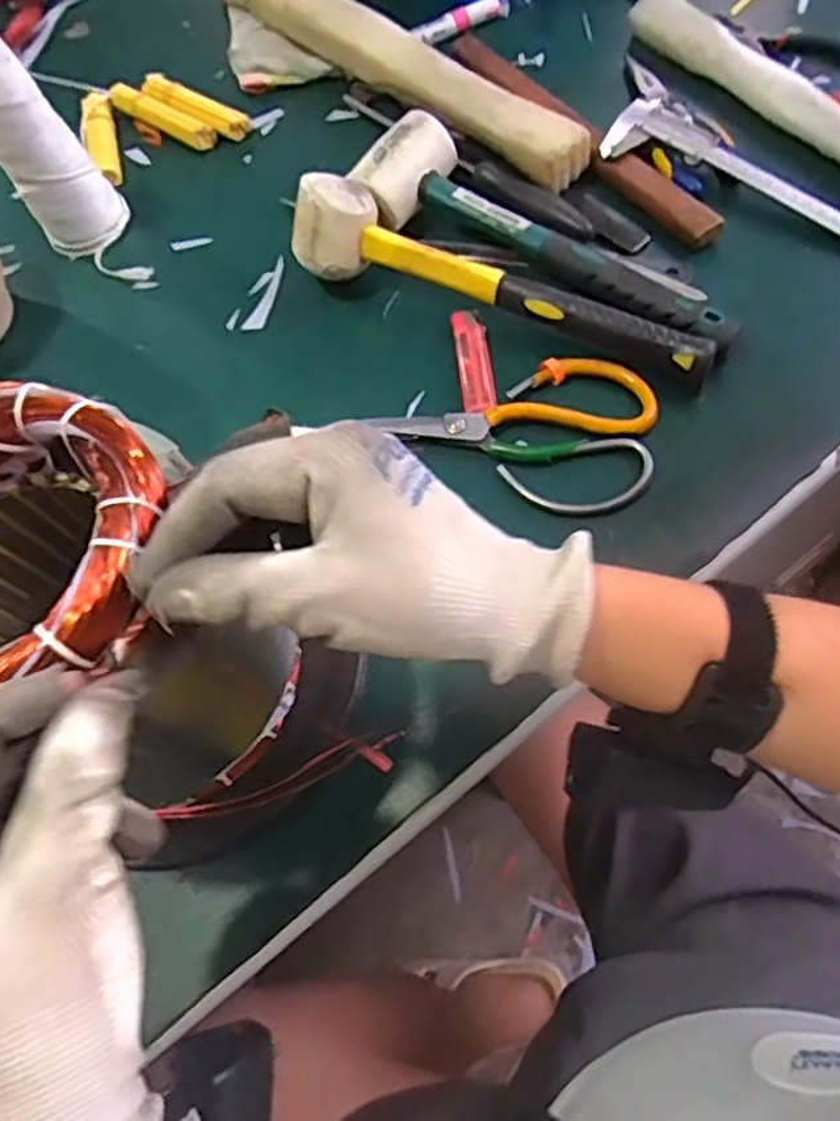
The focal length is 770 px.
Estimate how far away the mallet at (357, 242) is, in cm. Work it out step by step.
Endpoints: (295, 207), (698, 387)
Physical size ≈ 27.4 cm
Apparent size = √((698 - 295)² + (387 - 207)²) = 441 px
Depth = focal length · physical size / apparent size = 770 · 27.4 / 441 = 47.8 cm
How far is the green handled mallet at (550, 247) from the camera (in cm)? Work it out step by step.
Endpoints: (400, 158), (728, 352)
Physical size ≈ 24.4 cm
Apparent size = √((728 - 400)² + (352 - 158)²) = 381 px
Depth = focal length · physical size / apparent size = 770 · 24.4 / 381 = 49.3 cm
